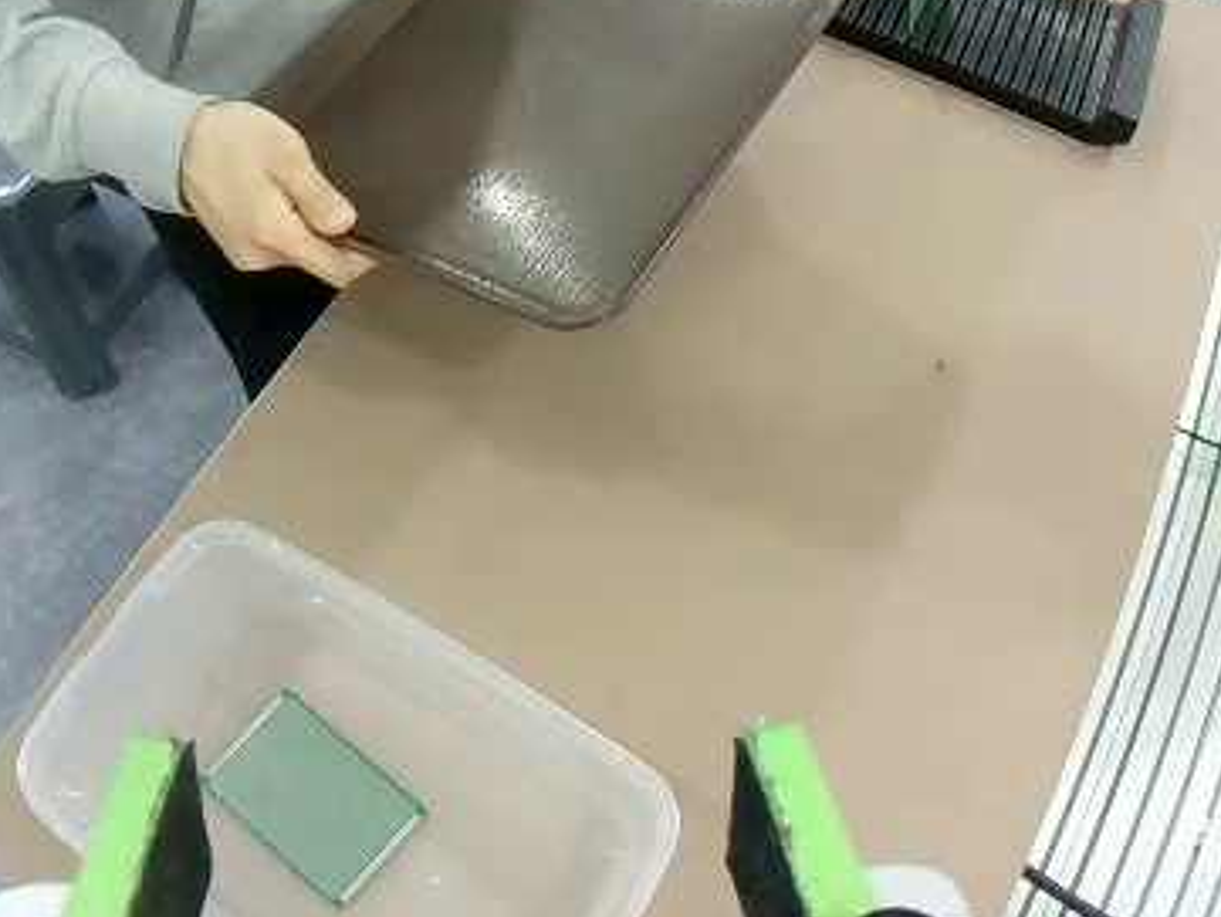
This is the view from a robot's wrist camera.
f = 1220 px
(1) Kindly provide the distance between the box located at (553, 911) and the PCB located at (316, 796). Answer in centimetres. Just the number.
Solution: 15.7
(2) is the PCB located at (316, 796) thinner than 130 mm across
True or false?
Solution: true
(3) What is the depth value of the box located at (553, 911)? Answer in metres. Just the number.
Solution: 0.666
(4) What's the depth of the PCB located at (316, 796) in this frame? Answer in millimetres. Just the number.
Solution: 704
